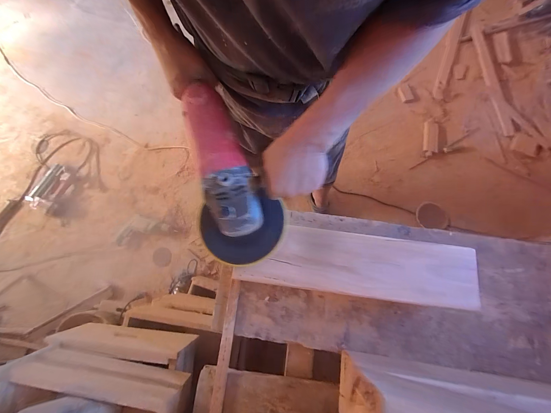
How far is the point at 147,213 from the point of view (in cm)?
126.4

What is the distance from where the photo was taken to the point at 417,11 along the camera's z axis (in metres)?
0.231

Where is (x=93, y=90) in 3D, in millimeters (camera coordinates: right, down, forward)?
(-1197, -759, 1523)

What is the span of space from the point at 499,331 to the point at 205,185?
0.702 m

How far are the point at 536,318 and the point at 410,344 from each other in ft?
0.956

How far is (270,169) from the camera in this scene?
362 millimetres

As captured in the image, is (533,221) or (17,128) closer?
(533,221)

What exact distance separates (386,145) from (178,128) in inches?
50.11

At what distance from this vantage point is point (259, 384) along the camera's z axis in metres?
0.486

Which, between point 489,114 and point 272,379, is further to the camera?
point 489,114

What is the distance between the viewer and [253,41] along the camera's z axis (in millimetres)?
273

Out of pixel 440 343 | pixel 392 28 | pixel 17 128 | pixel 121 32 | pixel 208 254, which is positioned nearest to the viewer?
pixel 392 28

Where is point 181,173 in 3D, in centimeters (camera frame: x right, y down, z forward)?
(-54.1, -19.2, 133.2)

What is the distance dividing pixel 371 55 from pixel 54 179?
1.706 metres

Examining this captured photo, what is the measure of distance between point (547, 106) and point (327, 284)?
234.3 cm

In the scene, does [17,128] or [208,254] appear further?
[17,128]

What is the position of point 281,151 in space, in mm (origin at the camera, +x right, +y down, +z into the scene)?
(9, -84, 350)

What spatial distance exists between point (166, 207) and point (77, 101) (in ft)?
3.260

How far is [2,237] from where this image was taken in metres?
1.197

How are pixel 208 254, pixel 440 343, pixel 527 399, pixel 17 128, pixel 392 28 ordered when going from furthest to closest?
1. pixel 17 128
2. pixel 208 254
3. pixel 440 343
4. pixel 527 399
5. pixel 392 28

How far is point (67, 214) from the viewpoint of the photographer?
1280 mm

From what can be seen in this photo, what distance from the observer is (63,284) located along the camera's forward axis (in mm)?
1167

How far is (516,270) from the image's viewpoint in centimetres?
55.8
